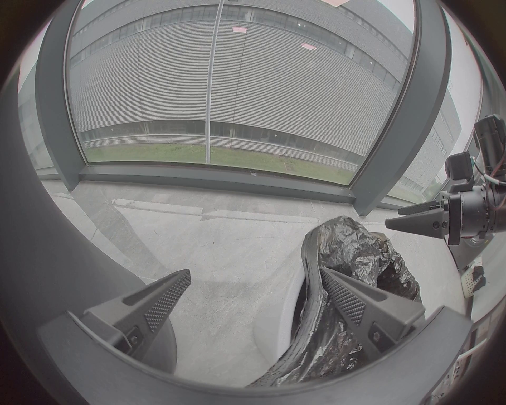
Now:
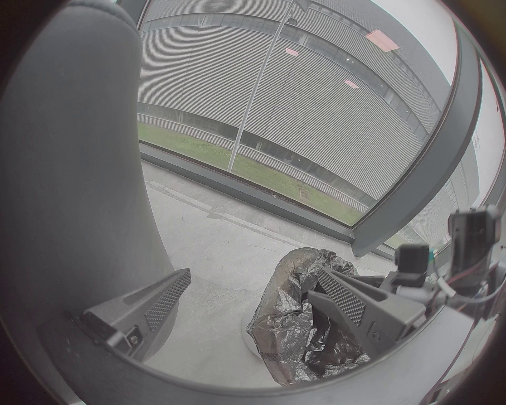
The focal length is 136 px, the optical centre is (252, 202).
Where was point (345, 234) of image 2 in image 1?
[343, 194]
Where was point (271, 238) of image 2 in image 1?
[262, 223]
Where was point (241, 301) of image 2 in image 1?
[246, 309]
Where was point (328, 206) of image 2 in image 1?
[318, 169]
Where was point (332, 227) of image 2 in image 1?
[328, 191]
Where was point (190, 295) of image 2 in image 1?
[185, 319]
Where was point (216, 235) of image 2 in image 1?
[197, 239]
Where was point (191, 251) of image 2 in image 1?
[173, 267]
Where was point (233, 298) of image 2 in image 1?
[236, 308]
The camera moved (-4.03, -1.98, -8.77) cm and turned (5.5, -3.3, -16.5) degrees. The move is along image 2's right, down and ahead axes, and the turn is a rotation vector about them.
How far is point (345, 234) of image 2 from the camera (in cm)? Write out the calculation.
Same point in image 1: (343, 194)
Lens distortion: too large to triangulate
Estimated depth ≈ 62.8 cm
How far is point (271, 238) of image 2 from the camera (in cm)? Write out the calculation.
Same point in image 1: (262, 223)
Lens distortion: small
Corrected for the turn = (262, 223) rotated by (-5.5, 3.3, 16.5) degrees = (262, 240)
Disparity in x = 262 − 271 = -9 px, too small to triangulate
Estimated depth ≈ 51.8 cm
